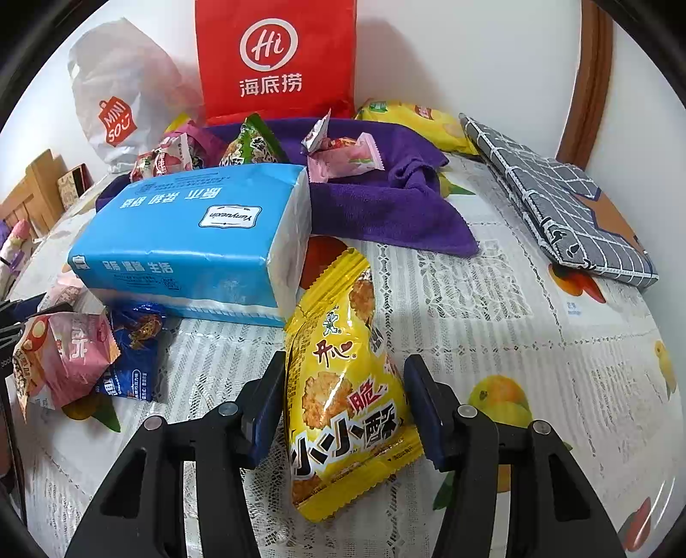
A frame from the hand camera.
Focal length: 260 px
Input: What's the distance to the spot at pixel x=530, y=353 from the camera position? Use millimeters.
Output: 128
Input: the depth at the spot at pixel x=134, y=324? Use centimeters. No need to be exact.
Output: 12
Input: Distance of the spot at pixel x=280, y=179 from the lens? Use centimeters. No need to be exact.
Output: 13
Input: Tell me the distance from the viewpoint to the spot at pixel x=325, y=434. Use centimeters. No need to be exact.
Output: 7
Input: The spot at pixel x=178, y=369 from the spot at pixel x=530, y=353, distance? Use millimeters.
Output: 201
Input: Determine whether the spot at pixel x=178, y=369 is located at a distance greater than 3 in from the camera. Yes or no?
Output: yes
